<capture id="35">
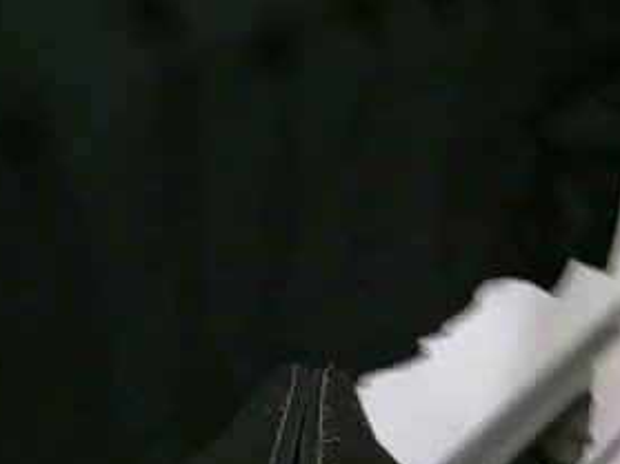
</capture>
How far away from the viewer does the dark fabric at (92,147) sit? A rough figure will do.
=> 0.22m
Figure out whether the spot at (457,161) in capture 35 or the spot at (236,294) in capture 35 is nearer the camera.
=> the spot at (236,294) in capture 35
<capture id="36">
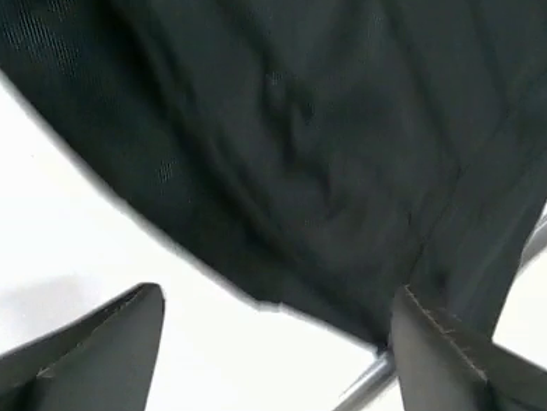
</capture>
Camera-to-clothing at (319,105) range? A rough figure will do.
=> 0.21m
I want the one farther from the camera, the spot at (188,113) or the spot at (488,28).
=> the spot at (488,28)
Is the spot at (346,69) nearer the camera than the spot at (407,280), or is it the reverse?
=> the spot at (346,69)
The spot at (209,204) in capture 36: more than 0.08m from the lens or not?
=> yes
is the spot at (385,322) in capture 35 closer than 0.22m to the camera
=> no
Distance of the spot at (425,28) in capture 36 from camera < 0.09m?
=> no
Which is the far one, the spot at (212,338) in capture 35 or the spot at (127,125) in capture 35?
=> the spot at (212,338) in capture 35
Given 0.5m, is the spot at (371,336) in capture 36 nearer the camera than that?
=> yes
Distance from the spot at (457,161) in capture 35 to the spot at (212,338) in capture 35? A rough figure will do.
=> 0.15m
